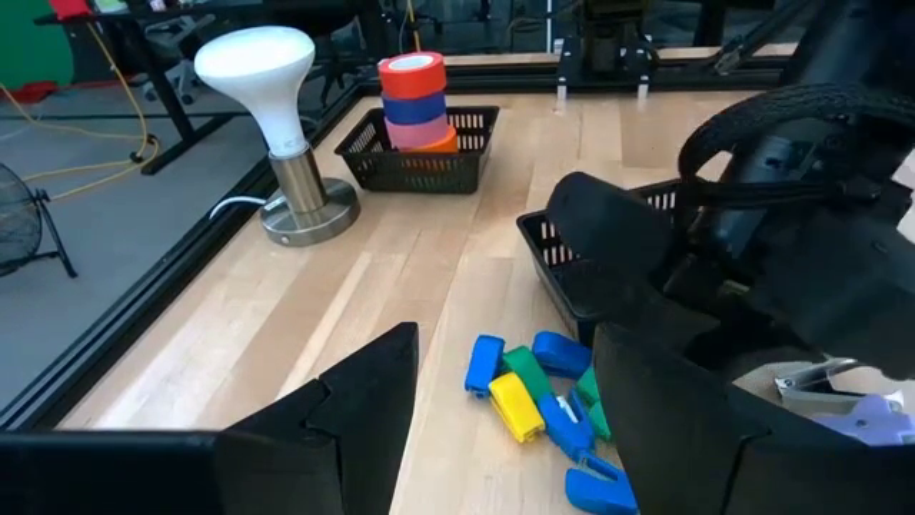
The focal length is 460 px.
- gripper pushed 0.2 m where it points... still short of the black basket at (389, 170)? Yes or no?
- Yes
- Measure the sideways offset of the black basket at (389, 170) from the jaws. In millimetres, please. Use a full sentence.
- The horizontal offset in the image from the tool tip to the black basket at (389, 170) is 87 mm left.
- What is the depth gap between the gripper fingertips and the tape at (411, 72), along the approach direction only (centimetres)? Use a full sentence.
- Along where the gripper points, the separation between its tips and the tape at (411, 72) is 36.5 cm.
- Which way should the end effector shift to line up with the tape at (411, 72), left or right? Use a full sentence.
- For alignment with the tape at (411, 72), the direction of travel is left.
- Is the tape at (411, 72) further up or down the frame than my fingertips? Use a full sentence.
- The tape at (411, 72) is further up in the frame.
